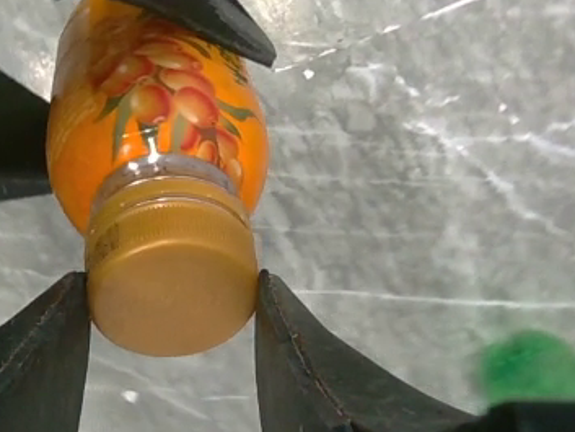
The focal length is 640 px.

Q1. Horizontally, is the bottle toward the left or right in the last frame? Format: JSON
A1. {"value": "left"}

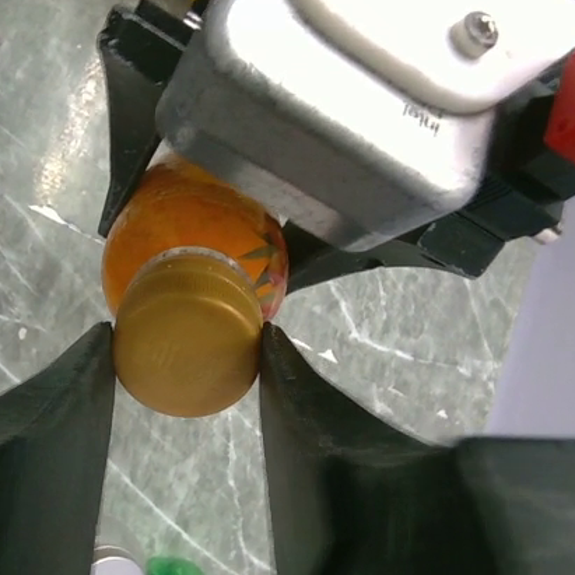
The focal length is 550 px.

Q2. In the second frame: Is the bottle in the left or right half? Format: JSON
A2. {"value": "left"}

